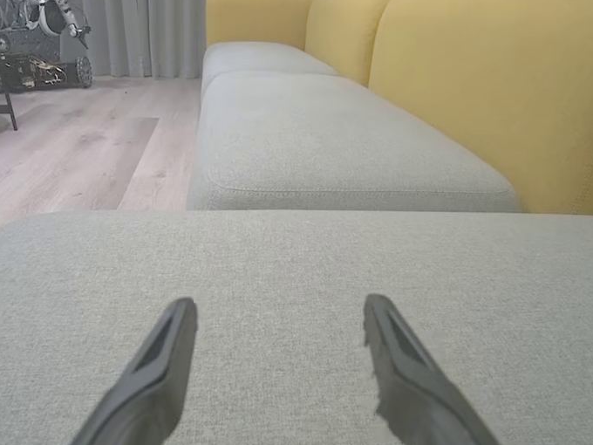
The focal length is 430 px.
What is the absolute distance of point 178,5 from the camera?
3.392 meters

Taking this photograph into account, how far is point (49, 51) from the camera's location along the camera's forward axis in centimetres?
291.0

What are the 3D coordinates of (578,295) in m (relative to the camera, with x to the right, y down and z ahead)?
(0.234, 0.060, 0.355)

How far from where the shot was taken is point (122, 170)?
1.605 metres

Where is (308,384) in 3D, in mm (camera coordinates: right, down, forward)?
(7, 99, 253)

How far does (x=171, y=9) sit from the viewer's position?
11.128ft

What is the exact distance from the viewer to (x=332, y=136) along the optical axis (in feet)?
2.656

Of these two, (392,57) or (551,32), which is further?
(392,57)

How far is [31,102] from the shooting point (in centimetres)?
253.4

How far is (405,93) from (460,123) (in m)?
0.340

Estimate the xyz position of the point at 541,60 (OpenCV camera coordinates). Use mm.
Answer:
(424, -279, 784)

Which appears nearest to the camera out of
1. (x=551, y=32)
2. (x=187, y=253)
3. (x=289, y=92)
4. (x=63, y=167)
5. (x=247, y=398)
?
(x=247, y=398)

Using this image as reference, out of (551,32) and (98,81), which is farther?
(98,81)

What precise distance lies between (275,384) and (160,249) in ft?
0.639

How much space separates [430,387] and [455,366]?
0.728ft

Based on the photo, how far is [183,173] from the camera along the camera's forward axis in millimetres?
1610

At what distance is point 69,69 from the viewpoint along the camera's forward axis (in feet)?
9.631

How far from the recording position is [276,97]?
1.116 metres

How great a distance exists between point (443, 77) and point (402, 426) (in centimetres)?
115.1

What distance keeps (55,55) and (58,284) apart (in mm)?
3189

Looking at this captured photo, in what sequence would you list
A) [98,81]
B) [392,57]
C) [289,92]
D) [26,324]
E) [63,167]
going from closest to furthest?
[26,324], [289,92], [392,57], [63,167], [98,81]

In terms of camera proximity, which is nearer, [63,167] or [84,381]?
[84,381]

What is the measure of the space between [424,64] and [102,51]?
2984 mm
